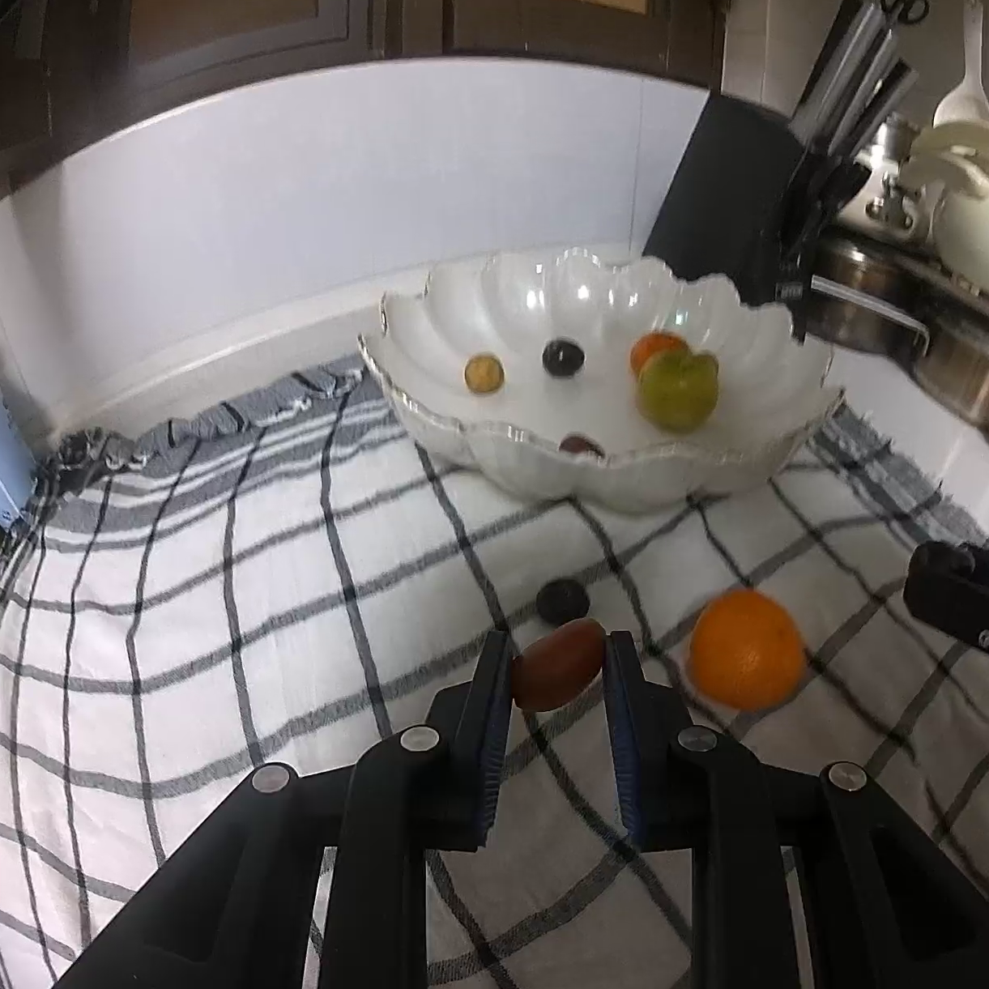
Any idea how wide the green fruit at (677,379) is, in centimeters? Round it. 5 cm
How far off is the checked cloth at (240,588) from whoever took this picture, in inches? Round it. 8 in
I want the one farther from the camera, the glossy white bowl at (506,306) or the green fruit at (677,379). the glossy white bowl
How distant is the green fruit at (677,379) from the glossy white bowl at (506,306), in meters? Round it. 0.16 m
